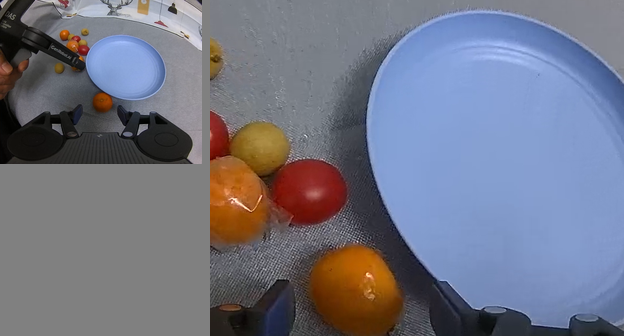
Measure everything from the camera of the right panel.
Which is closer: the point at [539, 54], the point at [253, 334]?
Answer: point at [253, 334]
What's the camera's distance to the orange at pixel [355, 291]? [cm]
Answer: 15.7
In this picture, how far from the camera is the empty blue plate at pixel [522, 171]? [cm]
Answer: 23.7
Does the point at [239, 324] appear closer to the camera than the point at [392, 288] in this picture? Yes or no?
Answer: Yes
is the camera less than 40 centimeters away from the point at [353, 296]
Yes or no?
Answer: Yes
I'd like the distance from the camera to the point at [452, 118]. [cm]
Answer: 23.6
